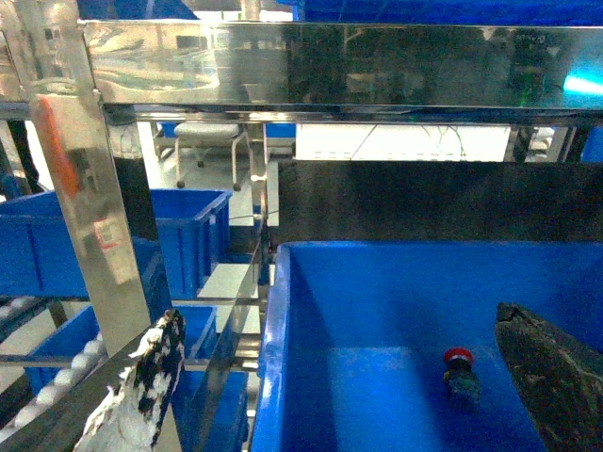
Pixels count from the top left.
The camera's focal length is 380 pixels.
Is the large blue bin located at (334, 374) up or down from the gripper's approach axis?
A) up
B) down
B
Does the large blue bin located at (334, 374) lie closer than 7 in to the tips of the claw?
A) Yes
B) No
B
